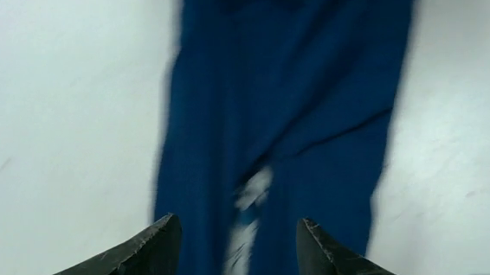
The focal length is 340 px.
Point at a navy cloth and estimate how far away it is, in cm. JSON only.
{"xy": [285, 79], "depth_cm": 28.1}
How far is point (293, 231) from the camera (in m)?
0.284
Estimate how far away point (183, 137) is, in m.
0.293
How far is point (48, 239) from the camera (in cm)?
35.8
